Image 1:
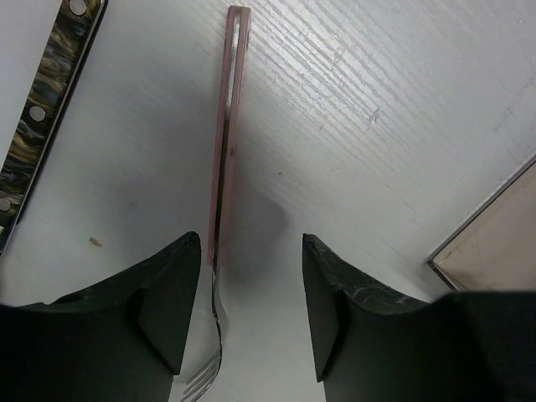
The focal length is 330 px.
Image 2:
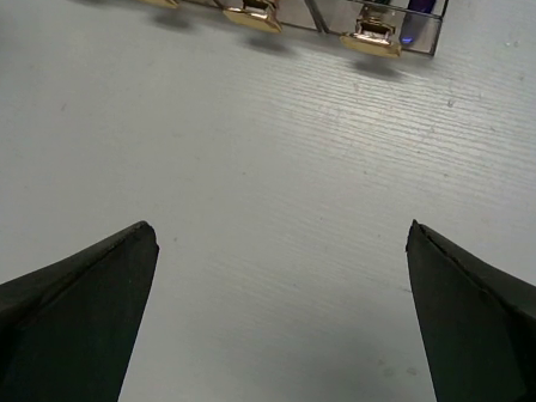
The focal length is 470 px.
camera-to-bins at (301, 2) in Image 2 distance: 286 mm
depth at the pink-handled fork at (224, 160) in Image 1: 156 mm
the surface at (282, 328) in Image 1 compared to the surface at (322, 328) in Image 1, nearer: the surface at (322, 328) in Image 1
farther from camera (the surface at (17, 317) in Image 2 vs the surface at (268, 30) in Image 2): the surface at (268, 30) in Image 2
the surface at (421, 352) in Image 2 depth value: 306 mm
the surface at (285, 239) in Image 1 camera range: 176 mm
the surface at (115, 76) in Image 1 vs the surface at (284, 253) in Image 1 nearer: the surface at (115, 76) in Image 1
